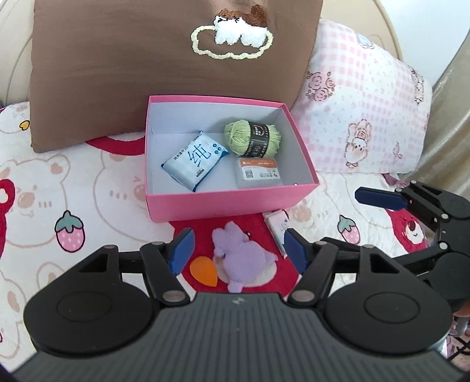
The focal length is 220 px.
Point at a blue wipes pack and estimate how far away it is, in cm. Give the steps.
Position in the image: (195, 160)
Edge pixels: (182, 148), (209, 172)
Apparent span = sqrt((209 - 182)**2 + (172 - 148)**2) = 36 px
True span ~ 7.4 cm
Distance from the camera = focal length * true span / apparent span = 220 * 7.4 / 36 = 45.2 cm
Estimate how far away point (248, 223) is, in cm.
41.1
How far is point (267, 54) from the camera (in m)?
0.37
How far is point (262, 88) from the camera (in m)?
0.43
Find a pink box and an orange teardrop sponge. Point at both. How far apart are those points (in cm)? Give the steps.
Pink box: pixel (223, 202), depth ~ 34.0 cm
Orange teardrop sponge: pixel (204, 270), depth ~ 32.4 cm
Gap in the image plane ~ 11.2 cm
Depth gap = 34.0 - 32.4 = 1.6 cm
Distance = sqrt(gap in the image plane**2 + depth gap**2) = sqrt(11.2**2 + 1.6**2) = 11.3 cm
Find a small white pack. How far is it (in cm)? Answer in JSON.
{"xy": [277, 228], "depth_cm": 40.3}
